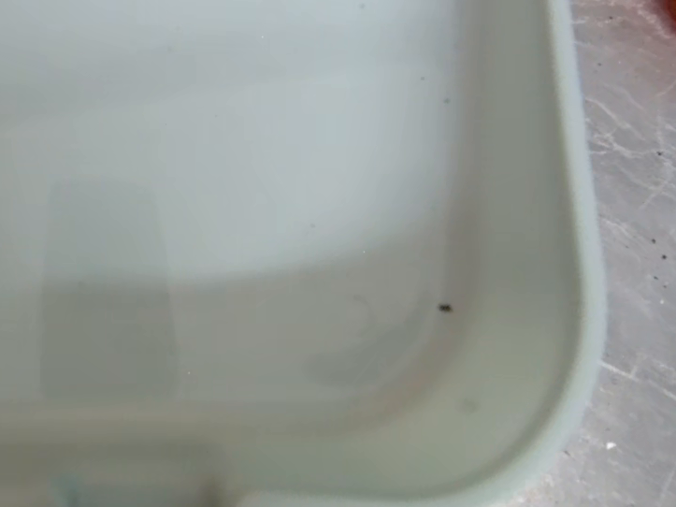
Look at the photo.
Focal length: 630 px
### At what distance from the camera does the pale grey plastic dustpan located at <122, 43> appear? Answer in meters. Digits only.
0.102

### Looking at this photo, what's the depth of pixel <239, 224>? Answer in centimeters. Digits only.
10.9

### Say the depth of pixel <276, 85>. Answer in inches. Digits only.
4.4

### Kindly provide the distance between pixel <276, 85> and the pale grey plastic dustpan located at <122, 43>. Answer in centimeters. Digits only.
2.8

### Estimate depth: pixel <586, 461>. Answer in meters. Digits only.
0.247

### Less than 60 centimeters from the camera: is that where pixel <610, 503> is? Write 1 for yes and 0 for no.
1

